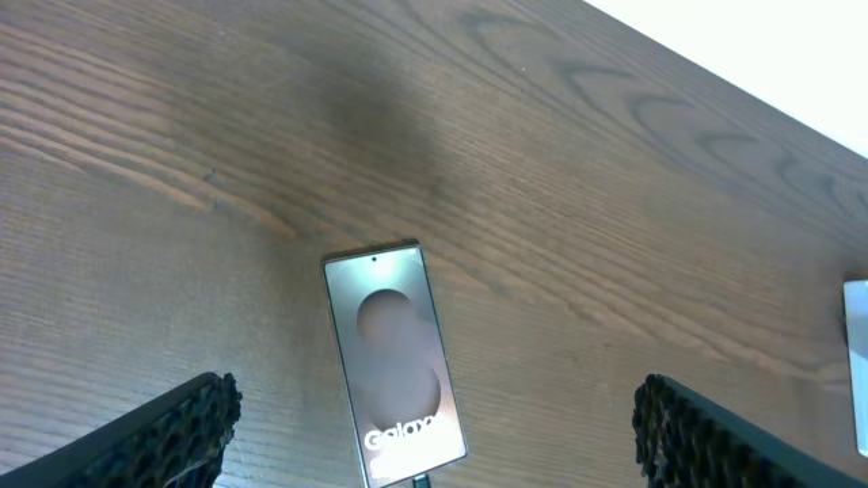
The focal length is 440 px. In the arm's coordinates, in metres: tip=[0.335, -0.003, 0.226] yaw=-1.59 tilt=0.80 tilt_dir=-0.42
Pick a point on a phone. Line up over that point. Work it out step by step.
Phone: at (384, 316)
Spot straight below the gripper: (308, 372)
Offset right in the image ~ 0.049 m
Offset up in the image ~ 0.040 m
Image right, in the arm's axes = (cos(yaw), sin(yaw)) = (cos(-1.59), sin(-1.59)) = (-0.019, -1.000)
Image up, in the arm's axes = (-sin(yaw), cos(yaw)) = (1.000, -0.019)
Move = offset right * image right + offset up * image up = 0.049 * (-0.019, -1.000) + 0.040 * (1.000, -0.019) = (0.039, -0.050) m
Goal = tip + move = (0.335, -0.003) + (0.039, -0.050) = (0.374, -0.053) m
Distance to move = sqrt(0.039**2 + (-0.050)**2) = 0.063 m
Lined up before moving (within 0.02 m)? 0.063 >= 0.02, so no
